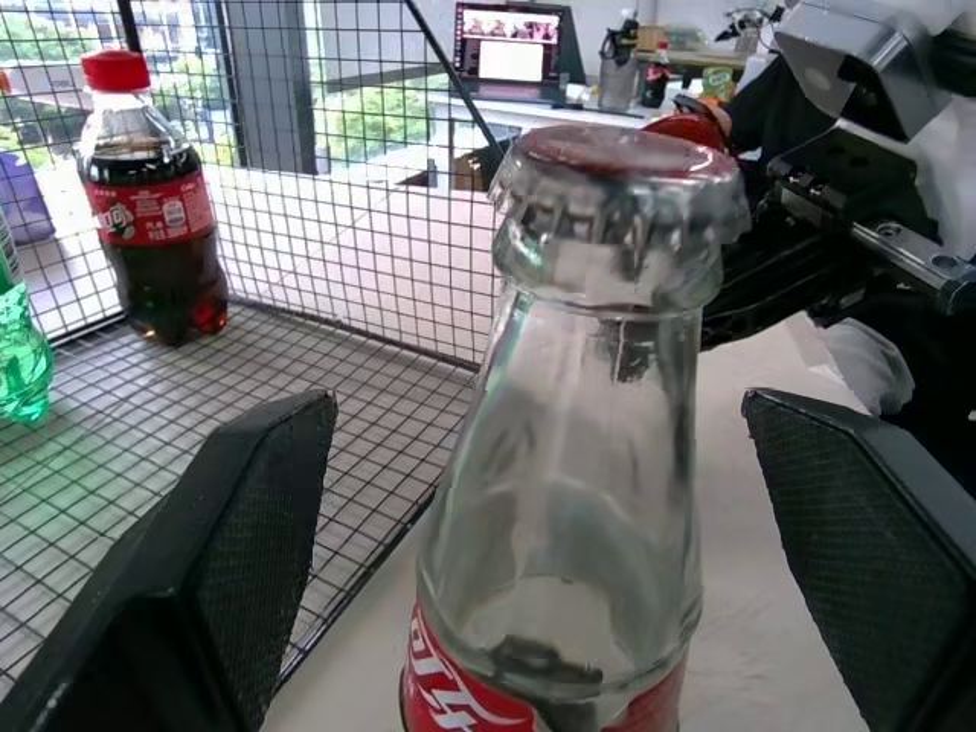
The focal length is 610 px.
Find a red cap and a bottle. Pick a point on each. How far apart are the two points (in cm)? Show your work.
Red cap: pixel (113, 69), depth ≈ 29.8 cm
Bottle: pixel (141, 171), depth ≈ 31.6 cm
Offset across the image ≈ 4.6 cm
Depth offset = 31.6 - 29.8 = 1.8 cm
Straight-line distance = √(offset across the image² + depth offset²) = √(4.6² + 1.8²) = 4.9 cm
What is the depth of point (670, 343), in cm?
8.7
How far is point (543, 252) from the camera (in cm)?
8.4
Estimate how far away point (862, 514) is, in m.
0.071
